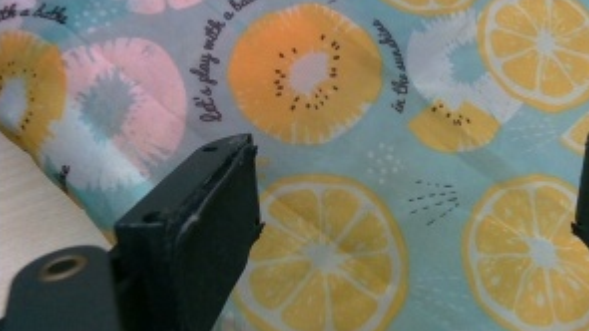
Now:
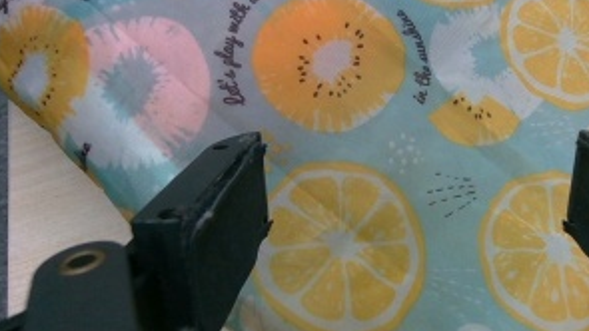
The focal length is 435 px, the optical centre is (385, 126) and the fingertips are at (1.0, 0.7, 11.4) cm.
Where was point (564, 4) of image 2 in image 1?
[540, 7]
